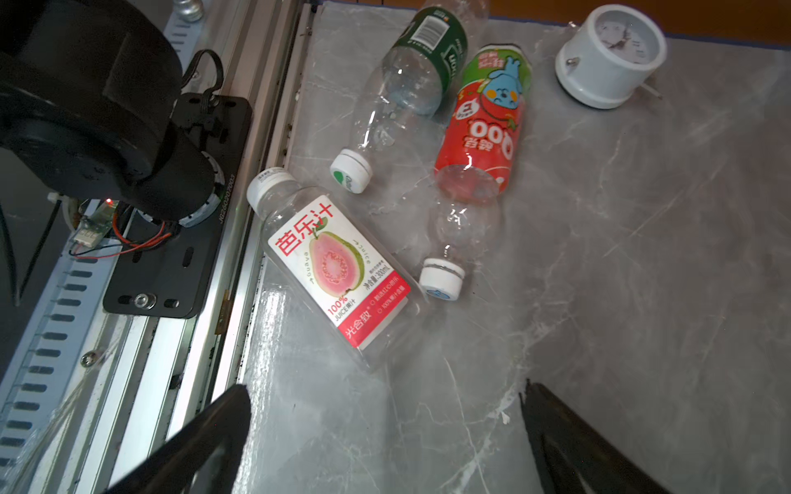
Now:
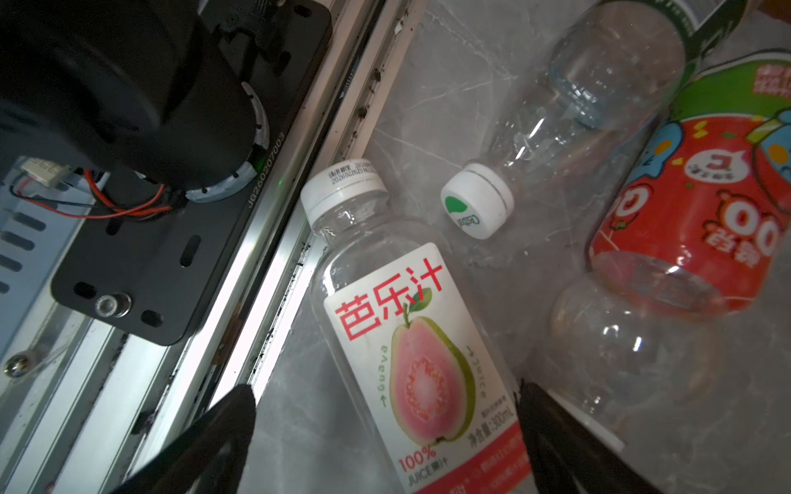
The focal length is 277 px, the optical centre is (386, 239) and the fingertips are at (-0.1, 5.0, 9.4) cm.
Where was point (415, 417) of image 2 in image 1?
[331, 283]
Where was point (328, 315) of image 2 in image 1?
[271, 247]
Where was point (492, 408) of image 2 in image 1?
[375, 267]
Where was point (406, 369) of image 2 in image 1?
[320, 260]
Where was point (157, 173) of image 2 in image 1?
[162, 208]
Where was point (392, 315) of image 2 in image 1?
[307, 235]
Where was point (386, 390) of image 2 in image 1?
[311, 275]
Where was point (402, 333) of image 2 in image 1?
[314, 243]
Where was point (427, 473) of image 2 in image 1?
[345, 311]
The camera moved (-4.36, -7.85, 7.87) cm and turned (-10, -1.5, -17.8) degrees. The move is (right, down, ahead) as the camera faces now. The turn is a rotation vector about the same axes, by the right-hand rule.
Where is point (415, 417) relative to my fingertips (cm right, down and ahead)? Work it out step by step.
In image 1: (331, 283)
Lens distortion: small
Without the rotation = (331, 283) rotated by (10, 1.5, 17.8) degrees = (336, 217)
Disparity in y = 217 − 417 = -200 px
Pixels from centre = 217 − 239 = -22 px
Depth = (focal length × move down − pixels from centre × move ahead) ÷ disparity = (277 × (-7.85) − (-22) × 7.87) ÷ (-200) = (-2174.45 − (-173.14)) ÷ (-200) = -2001.31 ÷ (-200) = 10.0 cm
Right of the camera ≈ 1.1 cm
Down from the camera ≈ 6.0 cm
Offset = (right, down, depth) − fingertips = (1.1, 6.0, 10.0) − (-0.1, 5.0, 9.4) = (1.2, 1.0, 0.6) cm
Is that point where the fingertips would close? maybe
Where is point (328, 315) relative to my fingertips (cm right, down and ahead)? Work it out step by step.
In image 1: (271, 247)
Lens distortion: small
Without the rotation = (271, 247) rotated by (10, 1.5, 17.8) degrees = (288, 164)
Disparity in y = 164 − 315 = -151 px
Pixels from centre = 164 − 239 = -75 px
Depth = (focal length × move down − pixels from centre × move ahead) ÷ disparity = (277 × (-7.85) − (-75) × 7.87) ÷ (-151) = (-2174.45 − (-590.25)) ÷ (-151) = -1584.2 ÷ (-151) = 10.5 cm
Right of the camera ≈ -2.2 cm
Down from the camera ≈ 2.7 cm
Offset = (right, down, depth) − fingertips = (-2.2, 2.7, 10.5) − (-0.1, 5.0, 9.4) = (-2.1, -2.3, 1.1) cm
Is that point where the fingertips would close? no
